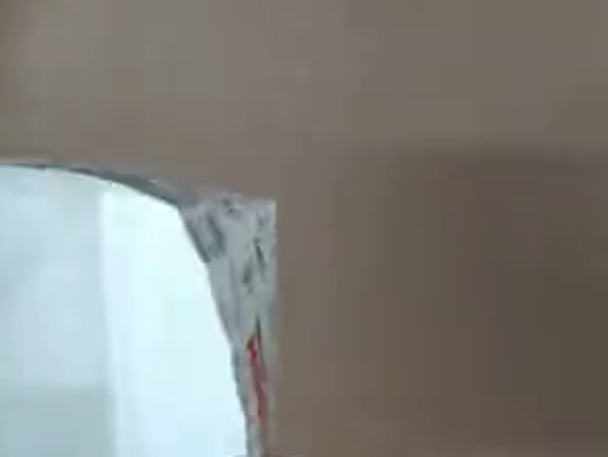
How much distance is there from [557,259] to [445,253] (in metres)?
0.052

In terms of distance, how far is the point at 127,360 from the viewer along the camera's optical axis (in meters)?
0.177

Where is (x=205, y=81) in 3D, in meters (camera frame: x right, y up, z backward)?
(-0.047, 0.071, -0.390)

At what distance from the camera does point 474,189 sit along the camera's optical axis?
375mm

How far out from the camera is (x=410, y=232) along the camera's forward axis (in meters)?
0.383

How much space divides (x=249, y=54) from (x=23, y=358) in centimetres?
23.5

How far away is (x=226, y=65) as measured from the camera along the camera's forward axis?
15.24 inches

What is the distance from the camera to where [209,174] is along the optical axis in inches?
15.61

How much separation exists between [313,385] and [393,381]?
4.1 cm

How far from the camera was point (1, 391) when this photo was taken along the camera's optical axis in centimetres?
18.2

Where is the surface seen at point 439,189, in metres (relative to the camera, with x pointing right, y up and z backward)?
(0.064, 0.018, -0.378)

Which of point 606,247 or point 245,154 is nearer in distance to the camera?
point 606,247

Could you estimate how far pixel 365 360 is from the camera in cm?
39.7

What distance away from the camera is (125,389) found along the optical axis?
17.8 cm

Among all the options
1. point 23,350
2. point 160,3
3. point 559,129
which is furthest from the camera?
point 160,3

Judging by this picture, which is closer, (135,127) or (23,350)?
(23,350)

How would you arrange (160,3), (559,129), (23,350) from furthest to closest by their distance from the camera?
(160,3) > (559,129) > (23,350)

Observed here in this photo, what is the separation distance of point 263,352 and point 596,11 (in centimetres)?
26.4

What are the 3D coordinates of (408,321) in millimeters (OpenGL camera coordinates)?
(51, -45, -390)

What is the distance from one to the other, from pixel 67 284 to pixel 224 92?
227 mm

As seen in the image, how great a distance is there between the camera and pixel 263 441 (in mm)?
149

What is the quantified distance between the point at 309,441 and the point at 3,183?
273 mm

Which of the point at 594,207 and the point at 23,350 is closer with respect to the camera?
the point at 23,350
